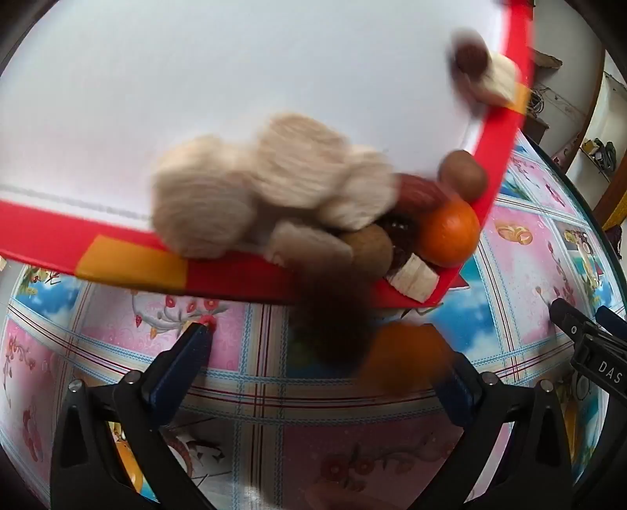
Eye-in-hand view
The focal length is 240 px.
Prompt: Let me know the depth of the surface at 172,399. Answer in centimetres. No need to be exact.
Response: That's 7 cm.

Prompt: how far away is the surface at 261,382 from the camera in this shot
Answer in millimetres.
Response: Roughly 98 mm from the viewpoint.

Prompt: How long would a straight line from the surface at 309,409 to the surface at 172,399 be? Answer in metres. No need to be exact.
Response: Around 0.06 m, point to point.

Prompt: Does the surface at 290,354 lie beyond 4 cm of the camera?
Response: yes

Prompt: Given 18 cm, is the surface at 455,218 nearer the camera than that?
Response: yes

